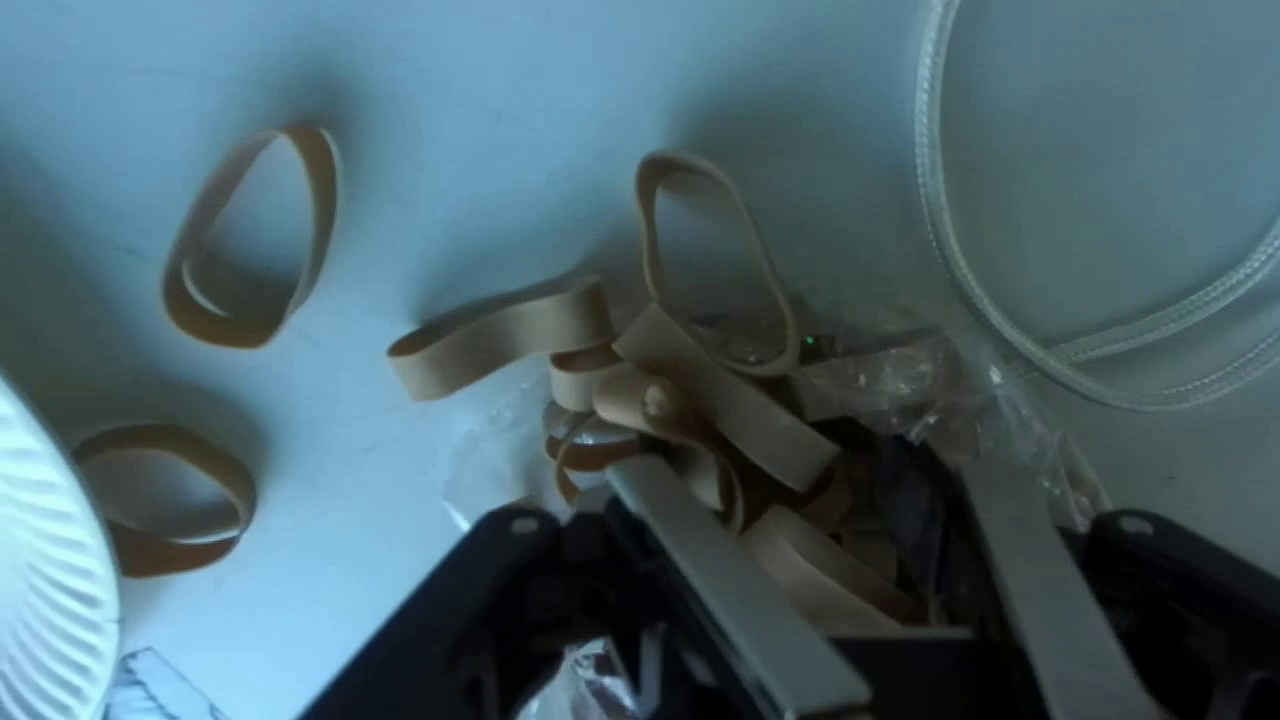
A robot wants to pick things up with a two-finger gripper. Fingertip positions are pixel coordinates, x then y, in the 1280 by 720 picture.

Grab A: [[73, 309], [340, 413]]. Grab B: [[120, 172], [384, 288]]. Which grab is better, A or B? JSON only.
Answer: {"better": "B", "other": "misses"}

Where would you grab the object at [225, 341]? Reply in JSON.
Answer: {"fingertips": [[144, 166], [370, 294]]}

